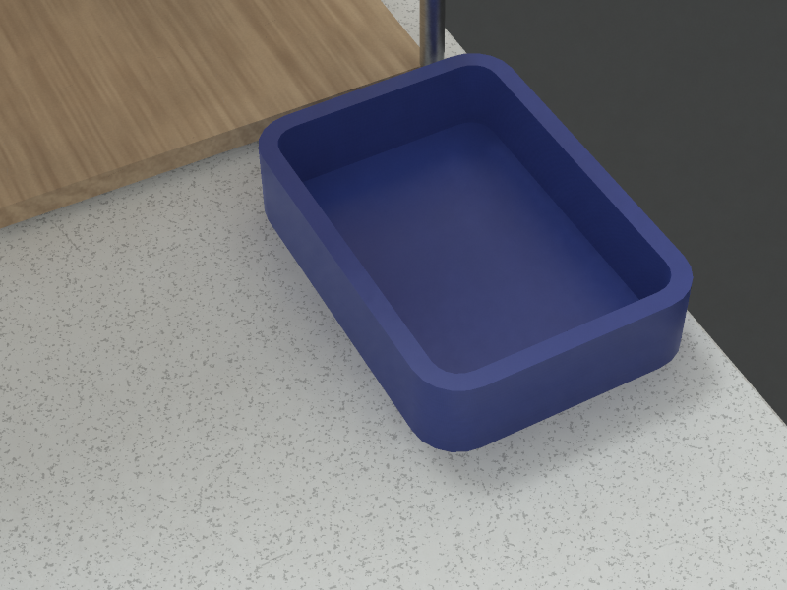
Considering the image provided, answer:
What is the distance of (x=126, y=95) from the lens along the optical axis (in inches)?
24.02

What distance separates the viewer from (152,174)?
59.3 centimetres

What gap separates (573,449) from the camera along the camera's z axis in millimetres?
509

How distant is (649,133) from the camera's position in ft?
5.191

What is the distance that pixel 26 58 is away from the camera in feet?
2.053

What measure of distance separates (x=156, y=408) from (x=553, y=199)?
0.546 feet

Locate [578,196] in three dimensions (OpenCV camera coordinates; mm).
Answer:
(66, -35, 562)

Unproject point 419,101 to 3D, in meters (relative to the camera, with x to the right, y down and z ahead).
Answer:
(0.010, -0.072, 0.592)

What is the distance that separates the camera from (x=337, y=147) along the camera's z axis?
1.926 feet

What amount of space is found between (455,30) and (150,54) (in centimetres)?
109.7

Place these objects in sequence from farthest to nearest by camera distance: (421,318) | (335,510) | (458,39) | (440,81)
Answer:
(458,39) > (440,81) > (421,318) > (335,510)

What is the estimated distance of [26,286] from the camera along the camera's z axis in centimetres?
56.0

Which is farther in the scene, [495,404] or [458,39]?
[458,39]

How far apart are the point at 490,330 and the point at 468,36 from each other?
118.5 cm

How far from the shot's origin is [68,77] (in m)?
0.618

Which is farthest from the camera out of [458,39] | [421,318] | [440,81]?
[458,39]

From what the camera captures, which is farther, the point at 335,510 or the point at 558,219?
the point at 558,219

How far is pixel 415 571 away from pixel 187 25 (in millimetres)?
267

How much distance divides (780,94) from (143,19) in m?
1.101

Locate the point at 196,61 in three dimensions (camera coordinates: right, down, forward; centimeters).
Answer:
(-7.8, -9.2, 62.4)

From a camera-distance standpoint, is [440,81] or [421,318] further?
[440,81]

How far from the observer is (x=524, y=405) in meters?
0.506

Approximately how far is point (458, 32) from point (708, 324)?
0.467 m
